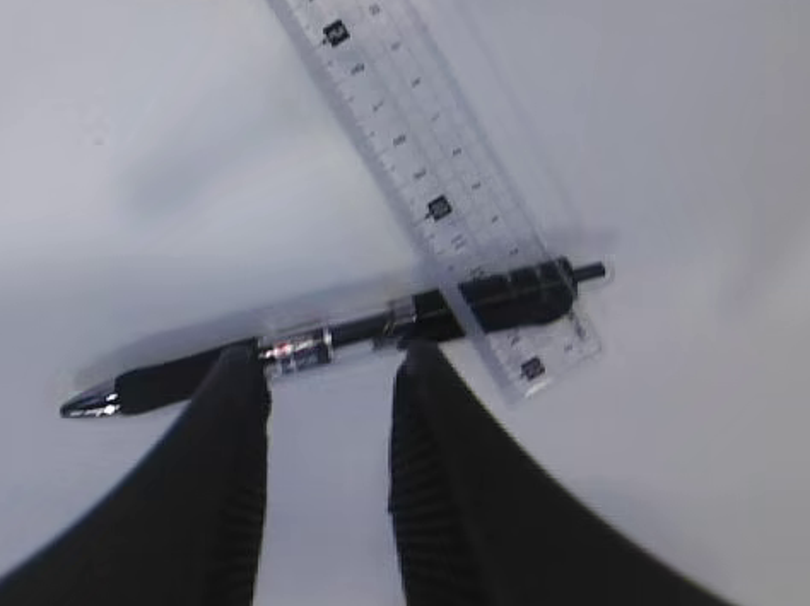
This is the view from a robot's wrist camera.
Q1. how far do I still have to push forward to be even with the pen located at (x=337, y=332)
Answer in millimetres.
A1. 90 mm

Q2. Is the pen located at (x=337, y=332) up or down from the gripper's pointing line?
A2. down

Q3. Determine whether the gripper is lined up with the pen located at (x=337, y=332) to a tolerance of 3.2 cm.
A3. no

